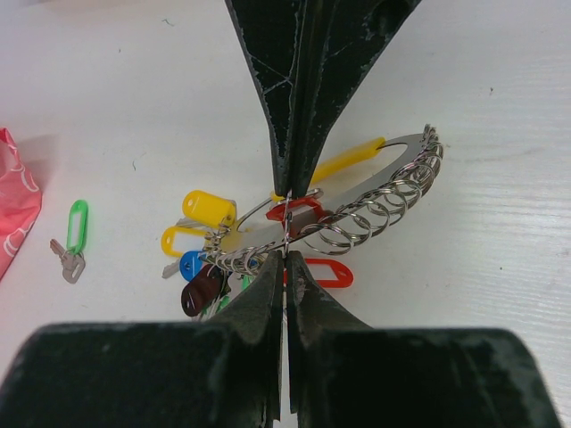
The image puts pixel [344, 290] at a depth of 20.6 cm.
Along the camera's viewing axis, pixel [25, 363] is 3.1 cm out.
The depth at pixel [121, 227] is 28.3 cm.
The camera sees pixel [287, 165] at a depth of 11.6 cm.
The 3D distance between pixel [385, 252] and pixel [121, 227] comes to 21.0 cm.
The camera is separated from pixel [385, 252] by 20.2 cm.
